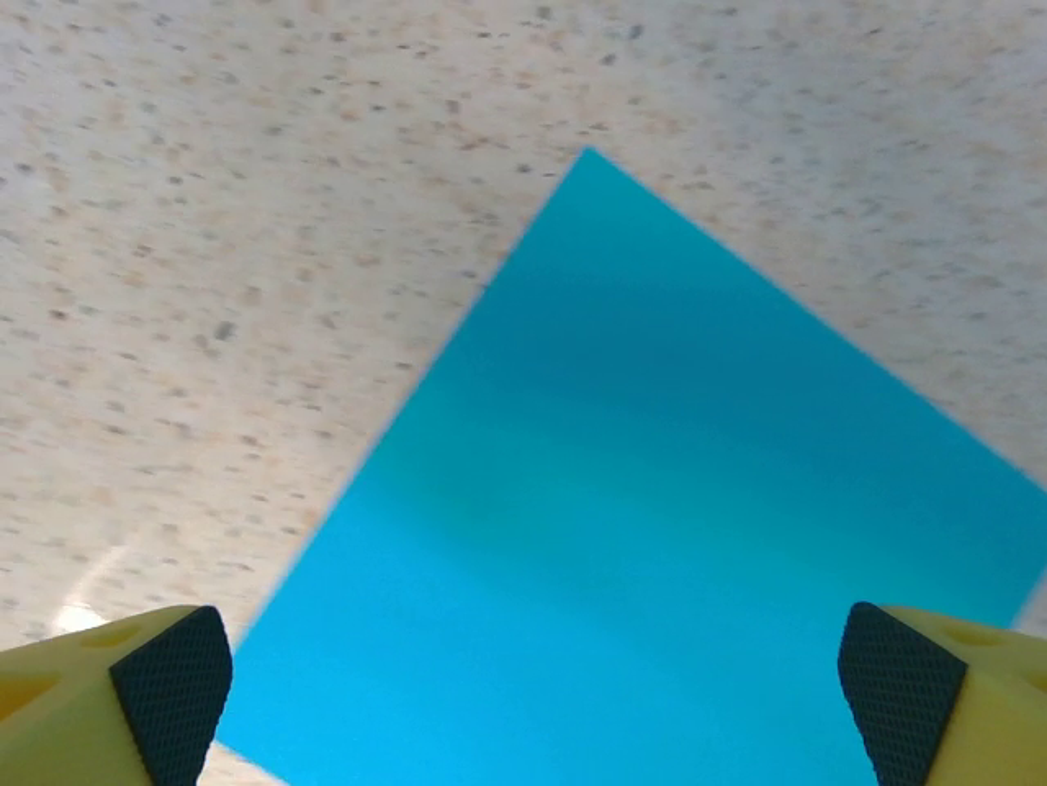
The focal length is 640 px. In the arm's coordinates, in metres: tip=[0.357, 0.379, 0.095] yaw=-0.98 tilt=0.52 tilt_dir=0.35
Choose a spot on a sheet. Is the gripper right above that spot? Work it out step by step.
Sheet: pixel (655, 524)
Spot straight below the gripper: (492, 540)
Error right in the picture ≈ 0.046 m
Error up in the picture ≈ 0.003 m
Picture right, in the arm's axes = (cos(yaw), sin(yaw)) = (cos(-0.98), sin(-0.98)) = (0.557, -0.830)
Picture up, in the arm's axes = (-sin(yaw), cos(yaw)) = (0.830, 0.557)
Move = error right × picture right + error up × picture up = 0.046 × (0.557, -0.830) + 0.003 × (0.830, 0.557) = (0.028, -0.037) m
Goal = tip + move = (0.357, 0.379) + (0.028, -0.037) = (0.385, 0.342) m
Length of the move = √(0.028² + (-0.037)²) = 0.046 m
Lined up (within 0.02 m)? 0.046 ≥ 0.02, so no
